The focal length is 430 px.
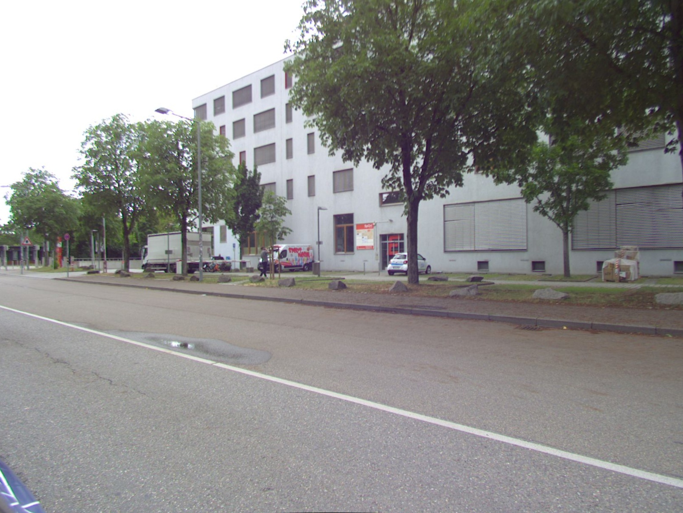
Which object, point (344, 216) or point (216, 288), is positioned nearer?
point (216, 288)

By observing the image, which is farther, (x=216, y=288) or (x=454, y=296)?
(x=216, y=288)

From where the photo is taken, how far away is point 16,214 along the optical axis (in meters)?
40.1

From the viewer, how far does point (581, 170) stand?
68.9 feet

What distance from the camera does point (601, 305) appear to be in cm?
1043

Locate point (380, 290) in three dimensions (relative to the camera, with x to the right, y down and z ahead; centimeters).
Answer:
(139, 118, 1538)

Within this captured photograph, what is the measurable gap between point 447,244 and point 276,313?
22228mm

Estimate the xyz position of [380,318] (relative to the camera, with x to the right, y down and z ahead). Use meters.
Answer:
(0.92, 1.43, 10.17)

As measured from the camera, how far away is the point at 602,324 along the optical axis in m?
8.23

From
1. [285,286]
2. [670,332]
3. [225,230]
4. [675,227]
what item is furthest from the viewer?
[225,230]

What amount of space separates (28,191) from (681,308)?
54.6m

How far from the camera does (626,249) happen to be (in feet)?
76.4

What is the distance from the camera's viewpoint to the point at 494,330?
27.6 ft

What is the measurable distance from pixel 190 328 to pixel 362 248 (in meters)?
27.5

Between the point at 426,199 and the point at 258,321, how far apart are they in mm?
9015

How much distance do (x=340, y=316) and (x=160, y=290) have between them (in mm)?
11981

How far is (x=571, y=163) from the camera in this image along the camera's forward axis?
838 inches

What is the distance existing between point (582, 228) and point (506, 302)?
58.1 feet

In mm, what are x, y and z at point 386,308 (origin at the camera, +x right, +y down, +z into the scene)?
(1200, 1347, 11413)

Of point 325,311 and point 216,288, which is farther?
point 216,288

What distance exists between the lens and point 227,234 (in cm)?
4806

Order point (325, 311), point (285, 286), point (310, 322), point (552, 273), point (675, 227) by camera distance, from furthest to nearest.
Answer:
1. point (552, 273)
2. point (675, 227)
3. point (285, 286)
4. point (325, 311)
5. point (310, 322)

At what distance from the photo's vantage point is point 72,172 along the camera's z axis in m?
28.4
